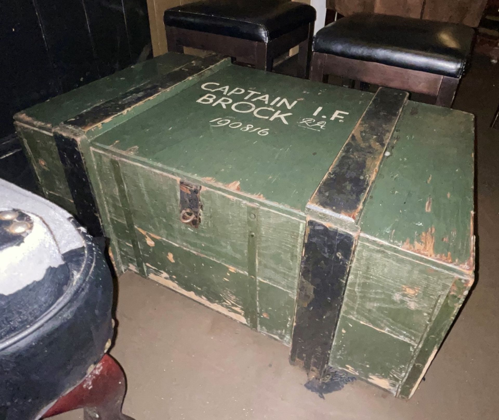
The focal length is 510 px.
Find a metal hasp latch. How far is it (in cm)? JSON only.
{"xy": [190, 204], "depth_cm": 99.3}
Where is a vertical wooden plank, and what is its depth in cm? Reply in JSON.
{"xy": [320, 294], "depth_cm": 94.5}
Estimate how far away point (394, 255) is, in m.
0.839
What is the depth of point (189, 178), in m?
0.966
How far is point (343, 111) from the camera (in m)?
1.174
